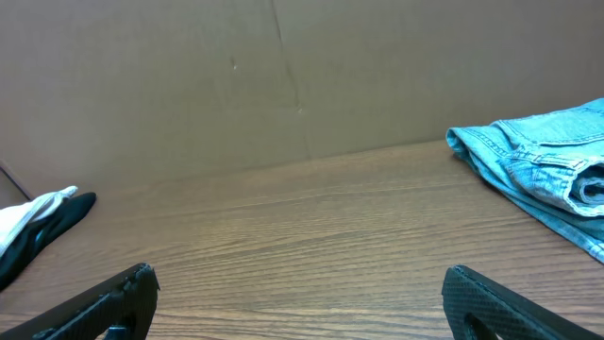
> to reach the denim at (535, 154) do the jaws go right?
yes
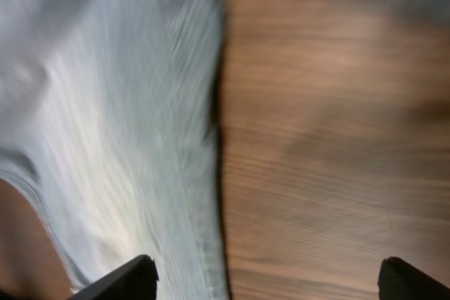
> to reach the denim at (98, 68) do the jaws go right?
no
